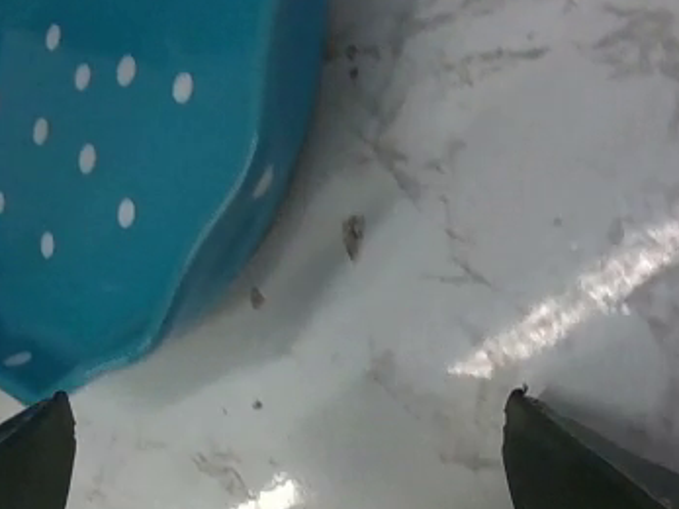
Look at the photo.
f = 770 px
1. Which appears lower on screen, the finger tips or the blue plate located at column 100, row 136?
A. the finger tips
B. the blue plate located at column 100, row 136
A
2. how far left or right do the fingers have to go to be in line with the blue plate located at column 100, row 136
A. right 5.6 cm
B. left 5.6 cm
B
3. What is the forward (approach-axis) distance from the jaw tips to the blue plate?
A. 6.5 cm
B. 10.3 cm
B
